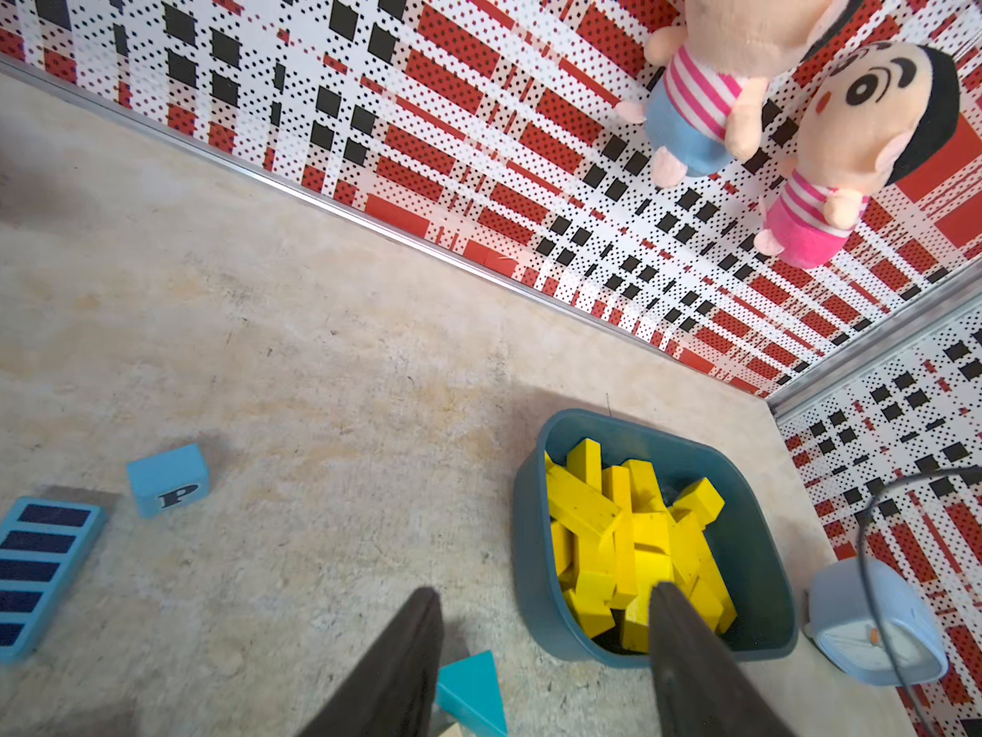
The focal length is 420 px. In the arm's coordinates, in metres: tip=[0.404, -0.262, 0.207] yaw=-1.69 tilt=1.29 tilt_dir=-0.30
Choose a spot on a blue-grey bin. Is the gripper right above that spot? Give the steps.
Blue-grey bin: pixel (529, 549)
Where the gripper would land: (342, 714)
Offset right in the image ~ 0.083 m
Offset up in the image ~ 0.081 m
Image right, in the arm's axes = (cos(yaw), sin(yaw)) = (cos(-1.69), sin(-1.69)) = (-0.119, -0.993)
Image up, in the arm's axes = (-sin(yaw), cos(yaw)) = (0.993, -0.119)
Move = offset right * image right + offset up * image up = 0.083 * (-0.119, -0.993) + 0.081 * (0.993, -0.119) = (0.071, -0.092) m
New position = tip + move = (0.404, -0.262) + (0.071, -0.092) = (0.475, -0.354) m
Length of the move = sqrt(0.071**2 + (-0.092)**2) = 0.116 m
Lined up (within 0.02 m)? 0.116 >= 0.02, so no
